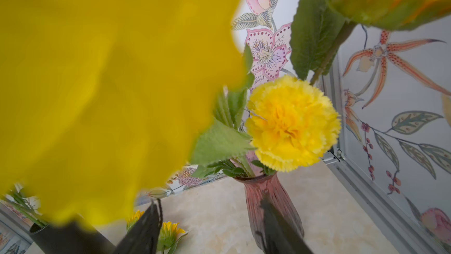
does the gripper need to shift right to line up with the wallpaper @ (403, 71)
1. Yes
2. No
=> 1
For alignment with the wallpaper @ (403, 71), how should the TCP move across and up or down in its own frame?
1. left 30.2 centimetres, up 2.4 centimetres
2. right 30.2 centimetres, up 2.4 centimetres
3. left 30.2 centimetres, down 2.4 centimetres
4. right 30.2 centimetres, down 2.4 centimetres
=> 2
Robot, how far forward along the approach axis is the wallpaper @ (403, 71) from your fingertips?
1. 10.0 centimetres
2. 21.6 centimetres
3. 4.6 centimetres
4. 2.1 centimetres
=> 2
